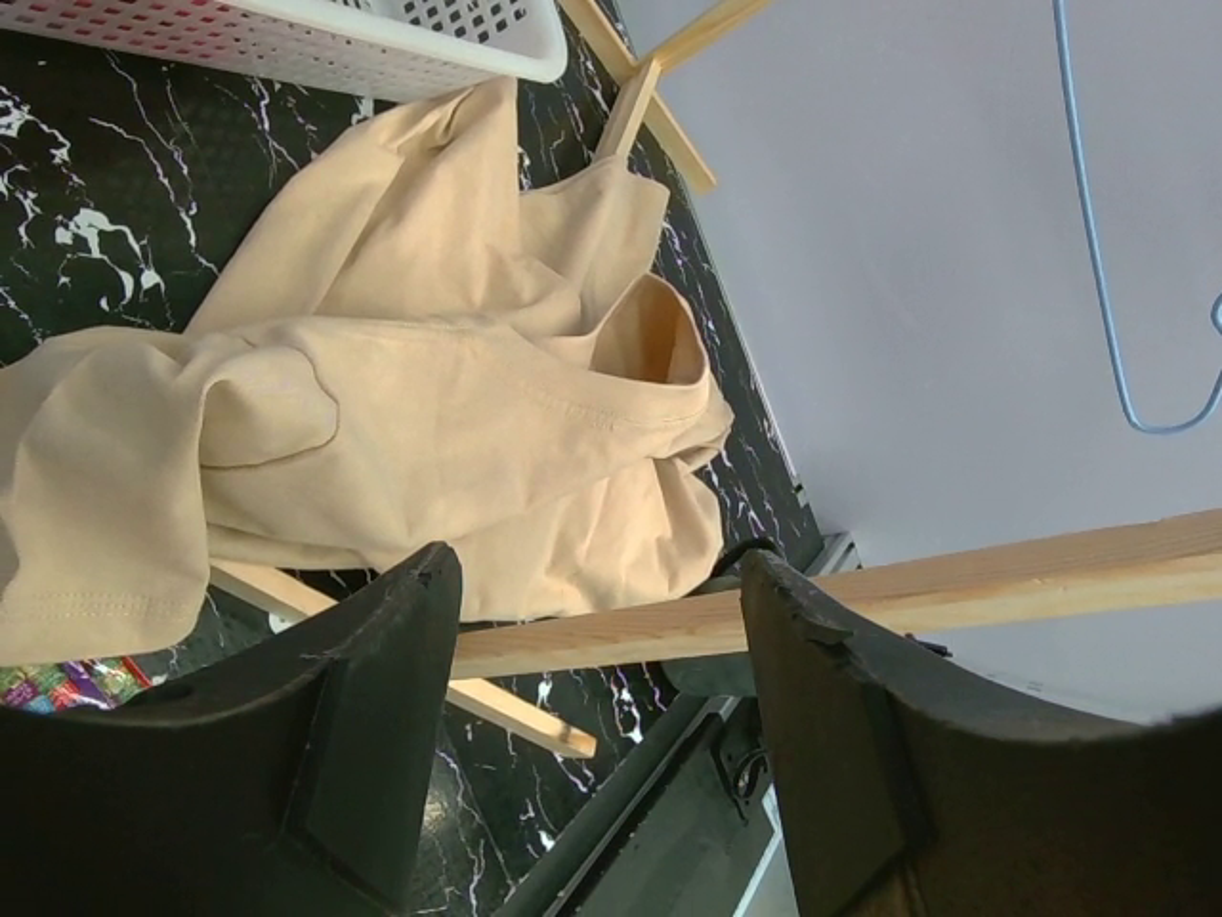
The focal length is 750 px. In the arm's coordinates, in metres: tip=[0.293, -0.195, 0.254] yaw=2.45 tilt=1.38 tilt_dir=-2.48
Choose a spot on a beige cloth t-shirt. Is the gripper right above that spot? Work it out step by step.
Beige cloth t-shirt: pixel (430, 354)
Going straight down, the gripper lands at: (145, 669)
Gap right in the image ≈ 0.066 m
Gap up in the image ≈ 0.149 m
Image right, in the arm's axes = (cos(yaw), sin(yaw)) = (cos(2.45), sin(2.45)) = (-0.770, 0.638)
Image up, in the arm's axes = (-sin(yaw), cos(yaw)) = (-0.638, -0.770)
Move = gap right × image right + gap up × image up = 0.066 × (-0.770, 0.638) + 0.149 × (-0.638, -0.770) = (-0.146, -0.073) m
New position = tip + move = (0.293, -0.195) + (-0.146, -0.073) = (0.147, -0.268) m
Length of the move = √((-0.146)² + (-0.073)²) = 0.163 m
Lined up (within 0.02 m)? 0.163 ≥ 0.02, so no
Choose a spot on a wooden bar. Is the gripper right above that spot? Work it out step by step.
Wooden bar: pixel (1148, 564)
Going straight down, the gripper lands at: (145, 669)
Gap right in the image ≈ 0.105 m
Gap up in the image ≈ 0.008 m
Image right, in the arm's axes = (cos(yaw), sin(yaw)) = (cos(2.45), sin(2.45)) = (-0.770, 0.638)
Image up, in the arm's axes = (-sin(yaw), cos(yaw)) = (-0.638, -0.770)
Move = gap right × image right + gap up × image up = 0.105 × (-0.770, 0.638) + 0.008 × (-0.638, -0.770) = (-0.086, 0.061) m
New position = tip + move = (0.293, -0.195) + (-0.086, 0.061) = (0.207, -0.134) m
Length of the move = √((-0.086)² + 0.061²) = 0.105 m
Lined up (within 0.02 m)? 0.105 ≥ 0.02, so no
